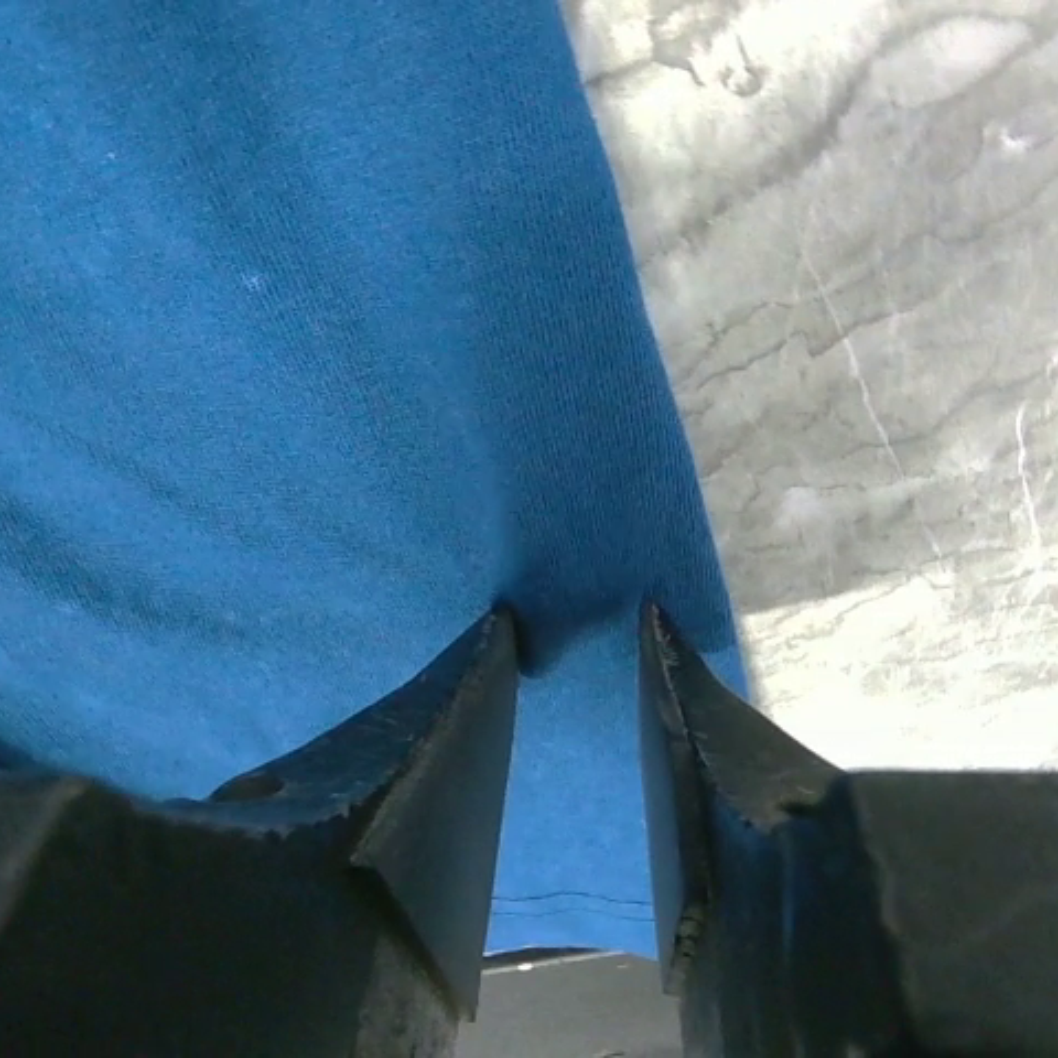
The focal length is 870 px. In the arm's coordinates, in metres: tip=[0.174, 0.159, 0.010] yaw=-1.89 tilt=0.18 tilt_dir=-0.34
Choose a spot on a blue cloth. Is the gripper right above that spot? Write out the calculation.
Blue cloth: pixel (272, 369)
Spot straight below the gripper: (575, 615)
Error right in the picture ≈ -0.042 m
Error up in the picture ≈ 0.049 m
Picture right, in the arm's axes = (cos(yaw), sin(yaw)) = (cos(-1.89), sin(-1.89)) = (-0.314, -0.949)
Picture up, in the arm's axes = (-sin(yaw), cos(yaw)) = (0.949, -0.314)
Move = error right × picture right + error up × picture up = -0.042 × (-0.314, -0.949) + 0.049 × (0.949, -0.314) = (0.060, 0.024) m
Goal = tip + move = (0.174, 0.159) + (0.060, 0.024) = (0.234, 0.183) m
Length of the move = √(0.060² + 0.024²) = 0.065 m
Lined up (within 0.02 m)? 0.065 ≥ 0.02, so no
